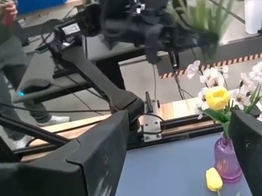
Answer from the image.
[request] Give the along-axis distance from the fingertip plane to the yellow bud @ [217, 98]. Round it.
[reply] Around 18 cm to go.
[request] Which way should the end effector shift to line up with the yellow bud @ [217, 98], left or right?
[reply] My answer: right.
